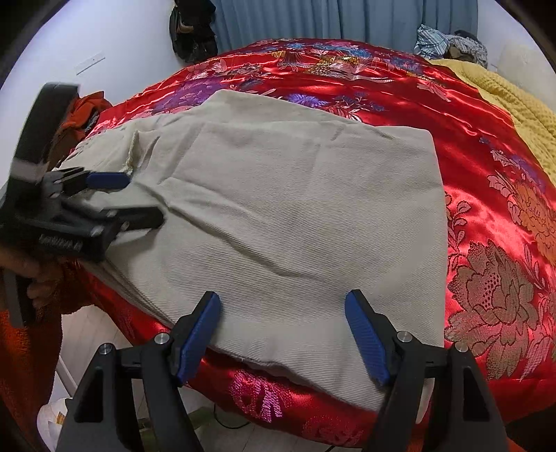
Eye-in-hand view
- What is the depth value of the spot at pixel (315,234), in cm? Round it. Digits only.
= 12
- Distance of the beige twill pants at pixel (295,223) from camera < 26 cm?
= yes
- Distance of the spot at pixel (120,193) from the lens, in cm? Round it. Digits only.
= 17
